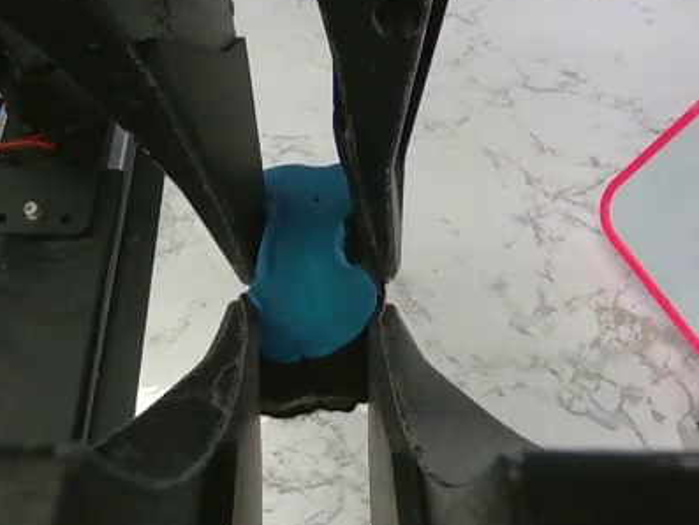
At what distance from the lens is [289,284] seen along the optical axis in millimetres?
145

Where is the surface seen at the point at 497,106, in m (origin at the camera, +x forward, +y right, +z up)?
(0.467, 0.101, 0.106)

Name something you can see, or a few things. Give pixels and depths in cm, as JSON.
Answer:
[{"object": "eraser", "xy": [307, 270], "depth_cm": 14.8}]

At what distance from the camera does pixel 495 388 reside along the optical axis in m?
0.384

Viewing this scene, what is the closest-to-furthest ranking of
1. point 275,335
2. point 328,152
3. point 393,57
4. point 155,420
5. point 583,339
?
point 155,420 < point 393,57 < point 275,335 < point 583,339 < point 328,152

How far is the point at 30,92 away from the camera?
0.391 meters

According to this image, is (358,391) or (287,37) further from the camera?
(287,37)

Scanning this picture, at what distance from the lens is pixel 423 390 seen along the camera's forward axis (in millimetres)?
100

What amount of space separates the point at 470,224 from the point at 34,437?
278mm

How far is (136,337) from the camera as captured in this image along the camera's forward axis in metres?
0.394

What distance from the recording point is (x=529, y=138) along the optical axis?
456 millimetres

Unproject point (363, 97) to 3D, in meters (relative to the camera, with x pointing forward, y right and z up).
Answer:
(0.118, 0.002, 0.029)

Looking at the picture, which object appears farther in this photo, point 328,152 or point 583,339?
point 328,152

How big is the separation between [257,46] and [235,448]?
0.447 meters

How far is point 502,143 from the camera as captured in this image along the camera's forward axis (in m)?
0.454

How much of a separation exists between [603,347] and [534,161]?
0.128 meters

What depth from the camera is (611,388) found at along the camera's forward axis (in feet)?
1.264

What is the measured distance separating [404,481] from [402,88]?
69 millimetres
